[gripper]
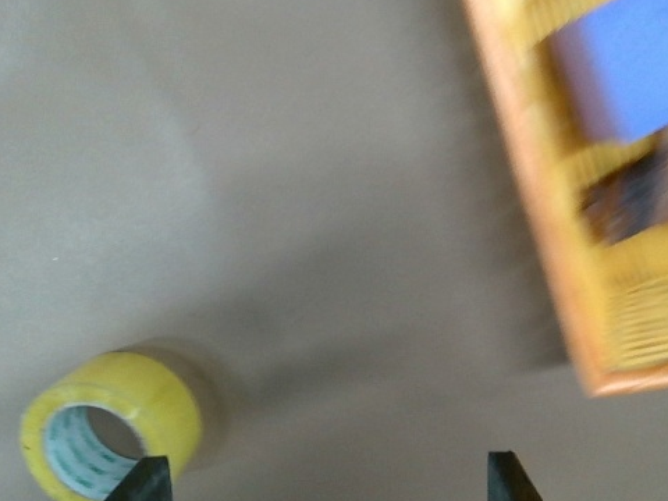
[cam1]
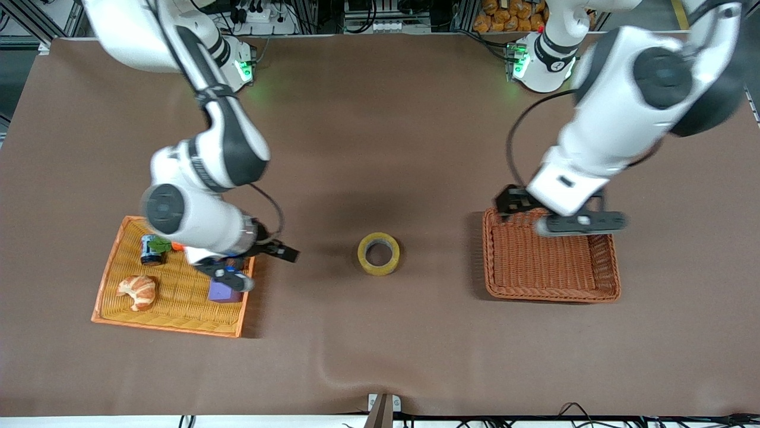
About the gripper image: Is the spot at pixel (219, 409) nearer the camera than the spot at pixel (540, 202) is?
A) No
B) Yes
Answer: A
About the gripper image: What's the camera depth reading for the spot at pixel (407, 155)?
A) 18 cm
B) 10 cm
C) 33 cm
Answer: C
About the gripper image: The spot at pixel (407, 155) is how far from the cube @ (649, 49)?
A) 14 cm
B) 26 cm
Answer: A
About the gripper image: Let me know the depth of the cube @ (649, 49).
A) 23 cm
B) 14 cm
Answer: A
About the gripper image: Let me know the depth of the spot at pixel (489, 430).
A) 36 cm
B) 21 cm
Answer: A
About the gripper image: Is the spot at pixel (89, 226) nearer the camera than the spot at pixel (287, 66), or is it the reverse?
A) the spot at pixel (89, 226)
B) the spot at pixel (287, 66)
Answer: B
